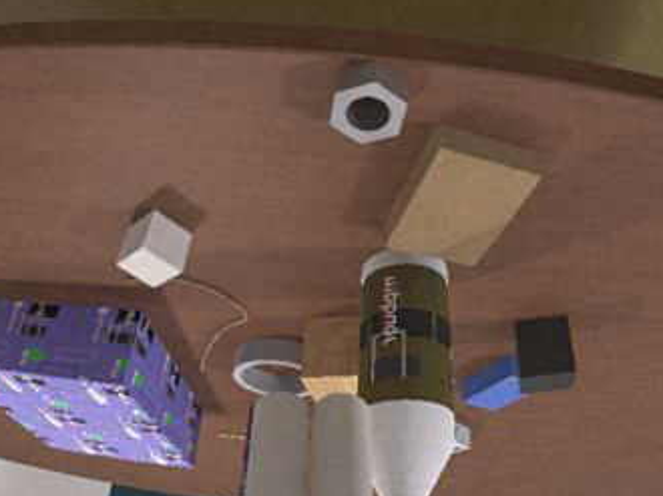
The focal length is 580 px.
So is pixel (137, 25) further from the camera than 0.2 m, would you say? Return a boolean. -> True
What is the distance between the camera and the nut @ (368, 117)? Tell me briefly. -> The nut @ (368, 117) is at a depth of 0.324 m.
Give an estimate of the distance between the box @ (461, 195) and pixel (406, 73). Answer in a sentence. -> Measured point to point, the box @ (461, 195) and pixel (406, 73) are 0.085 m apart.
Let me know the depth of the cube @ (153, 250). Tell me briefly. -> From the lens, the cube @ (153, 250) is about 0.396 m away.
Is the separation between the box @ (461, 195) and the camera under 0.21 m? Return a boolean. -> False
Depth reading at the bottle @ (406, 384)? Answer in a sentence. -> In camera coordinates, the bottle @ (406, 384) has a depth of 0.363 m.
The block @ (543, 354) or pixel (322, 53): which one is farther away from the camera? Answer in a sentence. -> Looking at the block @ (543, 354) and pixel (322, 53), the one further back is the block @ (543, 354).
From the camera, how far is pixel (633, 53)? Tell me briefly. -> The picture puts pixel (633, 53) at a depth of 1.169 m.
